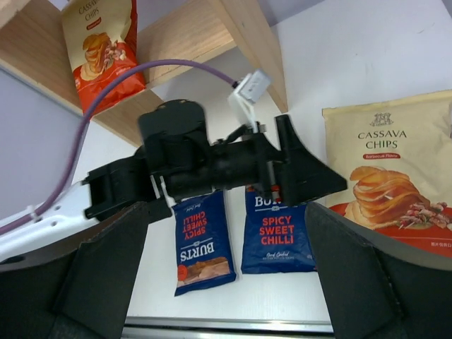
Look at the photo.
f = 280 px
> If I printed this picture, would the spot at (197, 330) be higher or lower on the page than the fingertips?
Lower.
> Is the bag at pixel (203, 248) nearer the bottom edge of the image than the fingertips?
Yes.
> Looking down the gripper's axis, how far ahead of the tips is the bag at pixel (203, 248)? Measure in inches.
6.0 inches.
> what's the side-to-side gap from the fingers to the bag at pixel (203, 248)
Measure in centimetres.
Left by 4.8 centimetres.
